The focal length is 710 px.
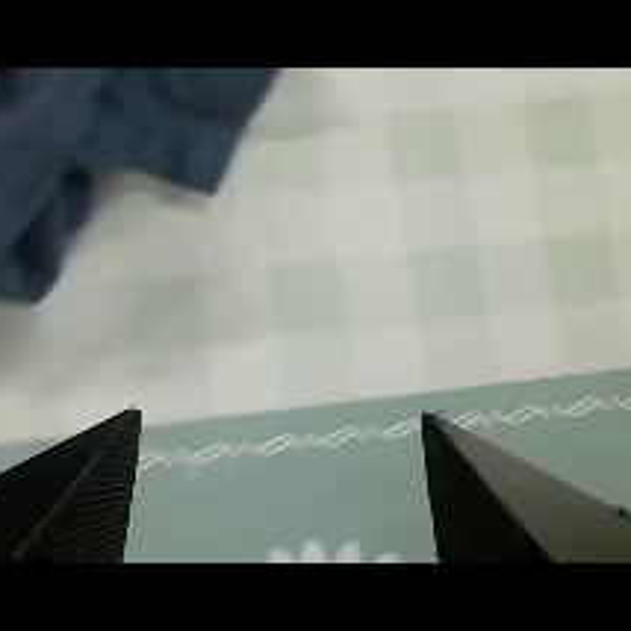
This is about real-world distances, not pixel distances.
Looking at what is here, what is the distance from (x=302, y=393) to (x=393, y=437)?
5.5cm

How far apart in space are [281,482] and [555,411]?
0.155 meters

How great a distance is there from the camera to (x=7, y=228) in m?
0.306

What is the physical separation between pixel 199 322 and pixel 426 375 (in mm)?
125

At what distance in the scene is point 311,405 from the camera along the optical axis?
375mm

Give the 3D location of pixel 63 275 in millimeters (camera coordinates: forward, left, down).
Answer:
(361, 130, -21)

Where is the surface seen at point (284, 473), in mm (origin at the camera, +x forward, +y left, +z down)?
(371, 16, 83)

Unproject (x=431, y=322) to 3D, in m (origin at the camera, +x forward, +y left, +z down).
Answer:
(0.386, -0.063, 0.004)

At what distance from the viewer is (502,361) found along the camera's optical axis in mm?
391

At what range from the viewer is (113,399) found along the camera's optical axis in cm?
36.1

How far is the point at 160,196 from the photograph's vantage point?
14.53 inches

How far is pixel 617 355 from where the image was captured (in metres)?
0.400

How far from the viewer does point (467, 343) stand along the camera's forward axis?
1.274 feet

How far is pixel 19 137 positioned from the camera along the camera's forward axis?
0.294 meters

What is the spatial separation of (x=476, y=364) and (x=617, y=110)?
0.540 feet

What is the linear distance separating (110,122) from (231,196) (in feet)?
0.234

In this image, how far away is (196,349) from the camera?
36.8 centimetres

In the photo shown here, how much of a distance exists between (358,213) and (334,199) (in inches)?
0.59
